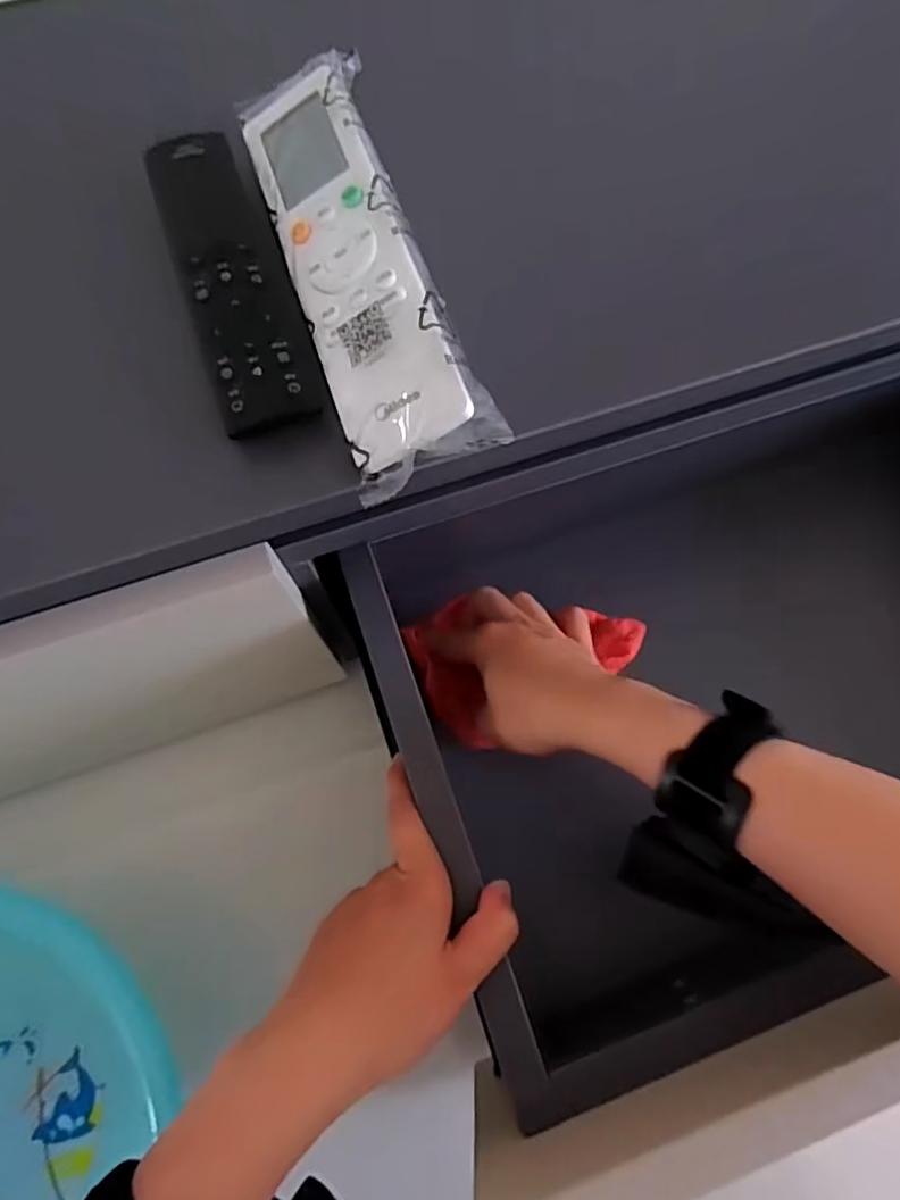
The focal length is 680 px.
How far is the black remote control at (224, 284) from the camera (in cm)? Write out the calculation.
Edges: (188, 133), (280, 426)
Real size across the view ~ 12.7 cm
Size in pixels = sqrt((280 - 188)**2 + (426 - 133)**2) = 307 px
Distance from the camera = focal length * real size / size in pixels = 680 * 12.7 / 307 = 28.1 cm
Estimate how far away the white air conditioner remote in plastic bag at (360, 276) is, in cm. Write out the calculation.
Edges: (280, 83), (435, 460)
Real size across the view ~ 16.4 cm
Size in pixels = sqrt((435 - 280)**2 + (460 - 83)**2) = 408 px
Distance from the camera = focal length * real size / size in pixels = 680 * 16.4 / 408 = 27.3 cm
